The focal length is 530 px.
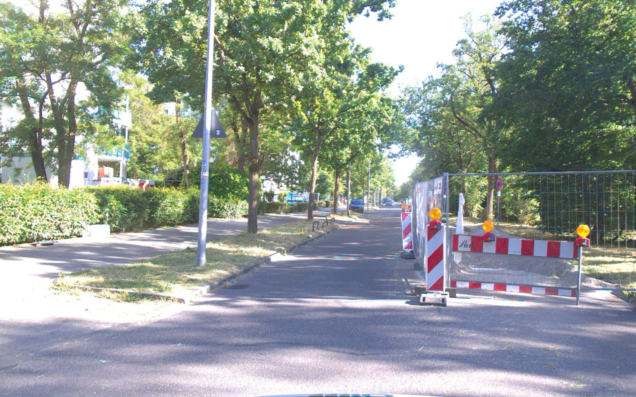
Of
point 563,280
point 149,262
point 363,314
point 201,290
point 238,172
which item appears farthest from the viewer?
point 238,172

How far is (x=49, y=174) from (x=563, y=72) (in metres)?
23.9

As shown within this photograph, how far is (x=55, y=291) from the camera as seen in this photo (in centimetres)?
865

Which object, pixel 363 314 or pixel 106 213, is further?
pixel 106 213

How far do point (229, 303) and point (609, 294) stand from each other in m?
6.74

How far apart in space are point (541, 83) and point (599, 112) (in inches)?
104

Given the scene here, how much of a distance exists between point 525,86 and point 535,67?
135 cm

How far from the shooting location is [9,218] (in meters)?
13.0

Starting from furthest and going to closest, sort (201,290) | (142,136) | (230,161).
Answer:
1. (142,136)
2. (230,161)
3. (201,290)

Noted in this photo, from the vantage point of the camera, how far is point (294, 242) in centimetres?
1809

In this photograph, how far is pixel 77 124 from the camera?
963 inches

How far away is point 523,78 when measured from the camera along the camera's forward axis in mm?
17633

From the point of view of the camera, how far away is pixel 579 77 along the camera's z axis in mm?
15148

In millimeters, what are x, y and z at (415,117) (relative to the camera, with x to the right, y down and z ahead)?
(8175, -6570, 47375)

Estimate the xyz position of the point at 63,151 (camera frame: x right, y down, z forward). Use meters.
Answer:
(-10.92, -1.75, 22.46)

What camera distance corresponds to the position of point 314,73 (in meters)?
15.8

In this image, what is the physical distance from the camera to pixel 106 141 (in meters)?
26.5

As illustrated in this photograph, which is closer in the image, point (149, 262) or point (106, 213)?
point (149, 262)

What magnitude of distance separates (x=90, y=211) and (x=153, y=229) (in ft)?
16.9

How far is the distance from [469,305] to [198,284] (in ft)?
15.3

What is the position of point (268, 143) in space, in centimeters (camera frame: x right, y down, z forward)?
(-403, -370, 3973)

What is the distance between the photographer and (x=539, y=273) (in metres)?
12.3

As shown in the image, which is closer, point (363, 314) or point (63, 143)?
point (363, 314)
